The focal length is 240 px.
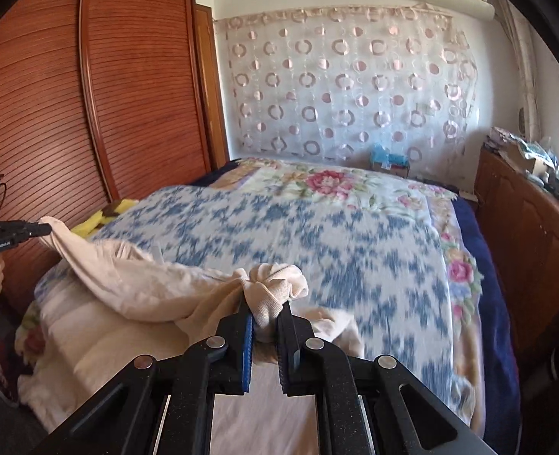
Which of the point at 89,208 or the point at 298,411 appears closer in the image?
the point at 298,411

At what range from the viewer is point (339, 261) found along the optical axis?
0.324 meters

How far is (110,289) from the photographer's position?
21.2 centimetres

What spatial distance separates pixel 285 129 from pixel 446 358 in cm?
218.9

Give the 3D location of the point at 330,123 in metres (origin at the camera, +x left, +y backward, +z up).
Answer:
(-0.454, -1.904, 0.913)

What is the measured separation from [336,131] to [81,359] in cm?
214.6

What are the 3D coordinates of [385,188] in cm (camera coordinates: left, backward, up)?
(-57.3, -117.0, 21.1)

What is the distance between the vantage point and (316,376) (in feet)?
0.216

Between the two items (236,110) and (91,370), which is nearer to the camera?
(91,370)

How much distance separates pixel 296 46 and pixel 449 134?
4.827 feet

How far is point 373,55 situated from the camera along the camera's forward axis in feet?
4.678

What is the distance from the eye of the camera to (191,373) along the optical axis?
0.059 meters

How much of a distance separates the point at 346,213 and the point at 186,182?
1118 mm

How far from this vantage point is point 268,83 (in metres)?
1.892

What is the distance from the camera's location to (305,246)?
0.354 m

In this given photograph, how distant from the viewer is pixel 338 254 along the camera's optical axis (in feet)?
1.097

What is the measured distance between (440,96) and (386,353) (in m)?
2.043

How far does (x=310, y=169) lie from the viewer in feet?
4.600

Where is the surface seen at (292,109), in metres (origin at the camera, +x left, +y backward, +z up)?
(-0.136, -1.958, 1.075)

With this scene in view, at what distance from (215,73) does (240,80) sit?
0.891ft

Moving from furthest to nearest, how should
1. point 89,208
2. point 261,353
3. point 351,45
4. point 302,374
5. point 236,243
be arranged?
point 351,45 → point 89,208 → point 236,243 → point 261,353 → point 302,374

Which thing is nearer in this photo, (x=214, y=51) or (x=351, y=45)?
(x=351, y=45)

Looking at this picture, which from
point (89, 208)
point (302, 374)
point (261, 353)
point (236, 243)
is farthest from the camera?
point (89, 208)
